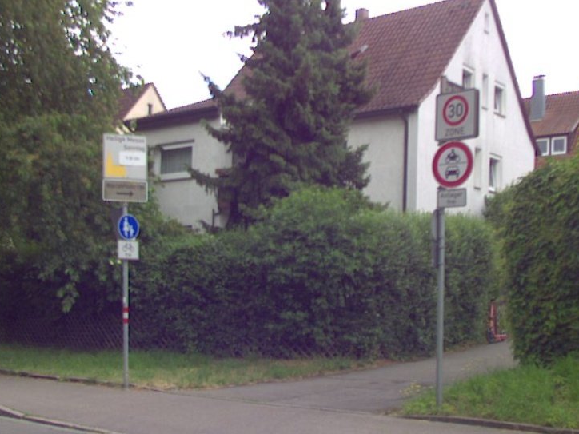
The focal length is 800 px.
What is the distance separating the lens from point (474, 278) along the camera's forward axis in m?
20.7

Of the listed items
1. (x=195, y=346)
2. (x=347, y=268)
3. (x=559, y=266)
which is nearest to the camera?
(x=559, y=266)

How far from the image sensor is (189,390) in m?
12.9

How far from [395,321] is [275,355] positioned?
2947 millimetres

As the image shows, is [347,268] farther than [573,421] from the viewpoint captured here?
Yes

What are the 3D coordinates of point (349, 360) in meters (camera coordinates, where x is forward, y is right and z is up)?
(16.36, 1.25, -2.90)

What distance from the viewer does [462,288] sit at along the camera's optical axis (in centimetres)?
2011

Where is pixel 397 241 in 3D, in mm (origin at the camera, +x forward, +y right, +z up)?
(17238, 2305, -539)

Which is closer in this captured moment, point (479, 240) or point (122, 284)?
point (122, 284)

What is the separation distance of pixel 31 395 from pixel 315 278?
6074 millimetres

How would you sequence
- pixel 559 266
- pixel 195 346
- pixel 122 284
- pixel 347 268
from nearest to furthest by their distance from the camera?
pixel 559 266 < pixel 347 268 < pixel 195 346 < pixel 122 284

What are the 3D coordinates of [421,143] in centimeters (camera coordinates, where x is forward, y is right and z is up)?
(2512, 404, 219)

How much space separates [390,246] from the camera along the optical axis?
16936mm

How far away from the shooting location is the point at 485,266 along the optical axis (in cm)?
2092

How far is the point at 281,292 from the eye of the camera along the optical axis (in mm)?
16393

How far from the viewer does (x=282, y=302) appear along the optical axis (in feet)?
54.2

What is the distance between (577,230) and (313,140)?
861 centimetres

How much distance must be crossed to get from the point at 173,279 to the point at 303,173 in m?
3.89

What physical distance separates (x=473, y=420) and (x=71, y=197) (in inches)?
428

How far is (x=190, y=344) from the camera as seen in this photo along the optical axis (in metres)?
16.9

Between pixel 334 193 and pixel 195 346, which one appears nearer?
pixel 195 346

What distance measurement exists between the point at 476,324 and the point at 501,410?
1203 cm

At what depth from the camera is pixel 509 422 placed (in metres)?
9.02
